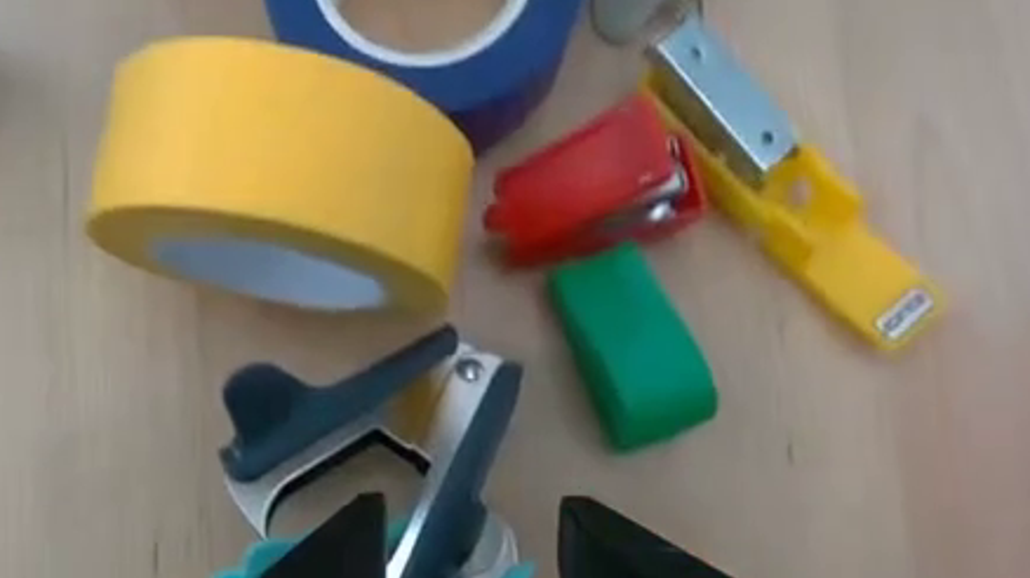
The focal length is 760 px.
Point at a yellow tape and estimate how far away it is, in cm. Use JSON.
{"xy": [283, 175], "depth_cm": 10.2}
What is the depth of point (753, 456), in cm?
15.3
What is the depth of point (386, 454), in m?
0.145
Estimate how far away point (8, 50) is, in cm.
16.7
